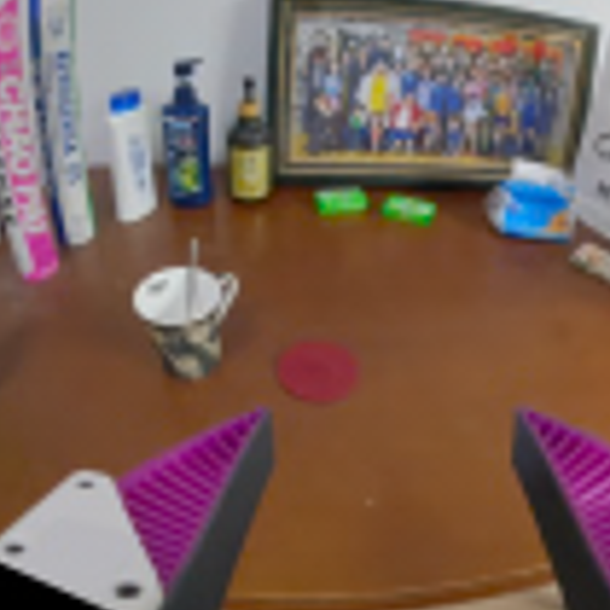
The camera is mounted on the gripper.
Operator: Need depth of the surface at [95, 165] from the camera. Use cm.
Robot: 97.1 centimetres.
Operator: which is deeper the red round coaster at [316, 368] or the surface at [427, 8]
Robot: The surface at [427, 8].
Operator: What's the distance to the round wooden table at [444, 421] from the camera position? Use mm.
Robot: 510 millimetres.
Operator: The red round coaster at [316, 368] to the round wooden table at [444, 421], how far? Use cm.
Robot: 15.2 centimetres.
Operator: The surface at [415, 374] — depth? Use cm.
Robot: 56.1 centimetres.
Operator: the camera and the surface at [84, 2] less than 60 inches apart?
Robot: Yep.
